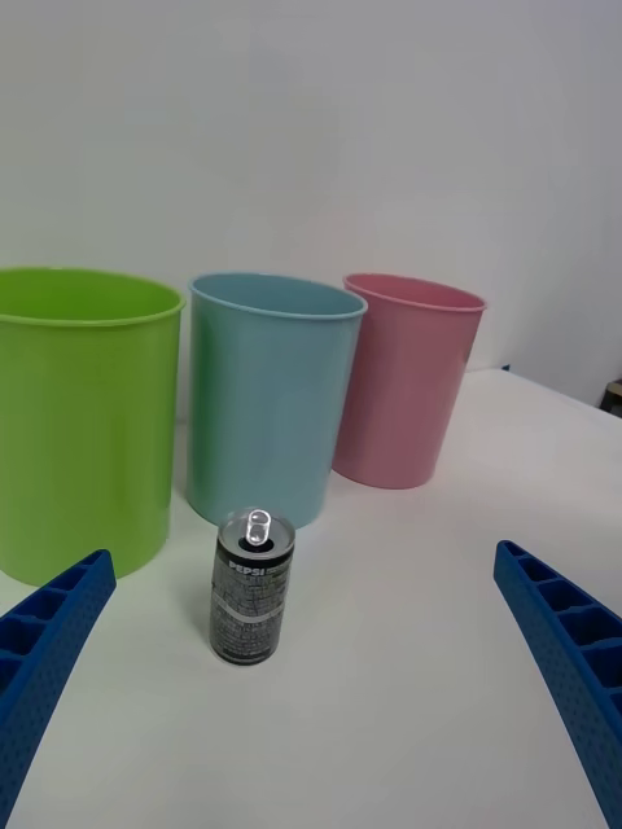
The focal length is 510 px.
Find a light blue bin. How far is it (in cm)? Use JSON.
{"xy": [271, 391], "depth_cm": 43.6}
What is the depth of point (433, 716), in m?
0.34
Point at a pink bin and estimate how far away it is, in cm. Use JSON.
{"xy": [406, 374], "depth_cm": 54.6}
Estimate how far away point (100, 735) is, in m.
0.31
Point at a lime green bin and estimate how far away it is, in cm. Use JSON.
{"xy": [80, 416], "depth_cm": 34.5}
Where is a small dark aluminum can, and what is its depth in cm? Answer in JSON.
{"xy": [253, 588], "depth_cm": 33.0}
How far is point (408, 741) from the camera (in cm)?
32.3
